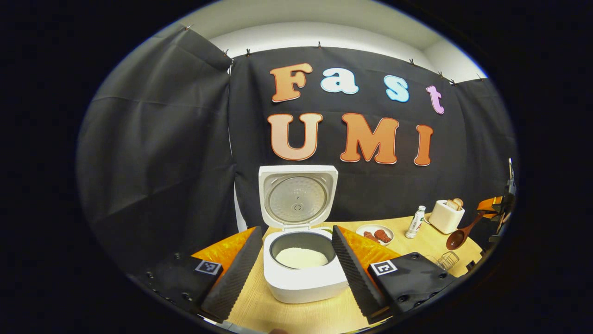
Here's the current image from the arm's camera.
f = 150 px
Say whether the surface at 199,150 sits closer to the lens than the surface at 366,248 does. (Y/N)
N
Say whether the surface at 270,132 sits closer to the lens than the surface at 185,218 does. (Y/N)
N
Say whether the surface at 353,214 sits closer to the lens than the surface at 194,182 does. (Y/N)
N
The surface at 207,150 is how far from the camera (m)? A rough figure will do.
Approximately 0.72 meters
